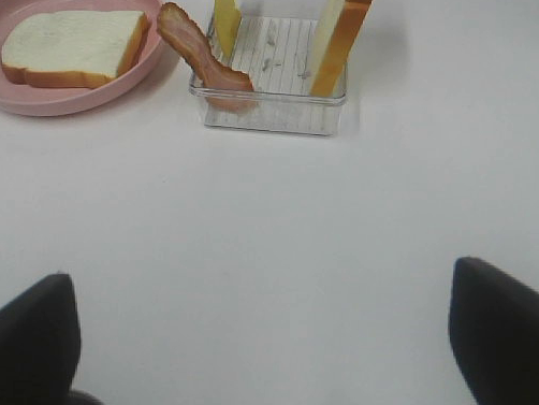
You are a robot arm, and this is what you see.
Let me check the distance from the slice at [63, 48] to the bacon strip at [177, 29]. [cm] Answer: 14.3
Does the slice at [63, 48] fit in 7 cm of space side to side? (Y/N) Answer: N
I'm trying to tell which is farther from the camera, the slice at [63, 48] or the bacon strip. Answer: slice
